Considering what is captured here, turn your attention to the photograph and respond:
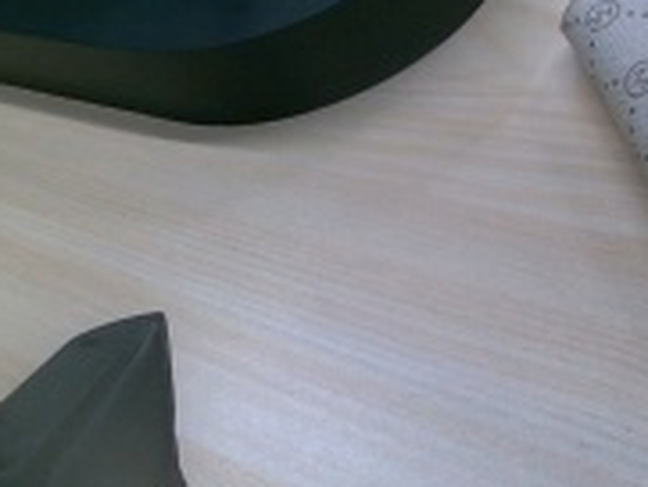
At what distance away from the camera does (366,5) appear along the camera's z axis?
21.0cm

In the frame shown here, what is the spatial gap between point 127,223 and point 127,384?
0.15m

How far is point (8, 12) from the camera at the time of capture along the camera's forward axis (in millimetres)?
331

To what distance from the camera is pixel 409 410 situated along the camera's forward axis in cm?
16.3

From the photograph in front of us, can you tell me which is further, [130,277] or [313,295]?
[130,277]

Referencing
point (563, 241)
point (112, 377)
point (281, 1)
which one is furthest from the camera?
point (281, 1)

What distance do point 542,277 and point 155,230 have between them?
0.11m

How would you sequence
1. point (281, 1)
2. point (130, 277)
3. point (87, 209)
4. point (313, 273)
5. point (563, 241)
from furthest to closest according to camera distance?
point (281, 1) → point (87, 209) → point (130, 277) → point (313, 273) → point (563, 241)

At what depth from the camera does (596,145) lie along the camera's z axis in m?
0.19

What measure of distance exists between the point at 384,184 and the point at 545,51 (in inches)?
2.30

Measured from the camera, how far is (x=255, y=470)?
16.8 centimetres

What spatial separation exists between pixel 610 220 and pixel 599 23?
0.05m

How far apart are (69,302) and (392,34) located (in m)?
0.12

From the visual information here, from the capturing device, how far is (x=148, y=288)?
212 mm

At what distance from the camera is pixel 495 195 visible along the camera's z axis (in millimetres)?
189

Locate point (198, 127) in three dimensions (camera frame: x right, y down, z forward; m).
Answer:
(-0.037, -0.035, 0.246)

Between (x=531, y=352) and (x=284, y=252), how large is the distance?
7.1cm

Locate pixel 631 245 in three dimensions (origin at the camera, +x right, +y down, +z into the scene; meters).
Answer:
(0.068, 0.000, 0.167)

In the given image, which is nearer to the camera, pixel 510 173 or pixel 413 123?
pixel 510 173

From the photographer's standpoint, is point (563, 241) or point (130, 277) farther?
point (130, 277)

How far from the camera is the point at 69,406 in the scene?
7.7 centimetres

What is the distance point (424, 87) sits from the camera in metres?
0.22

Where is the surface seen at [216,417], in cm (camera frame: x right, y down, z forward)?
(-2.4, 4.0, 18.0)
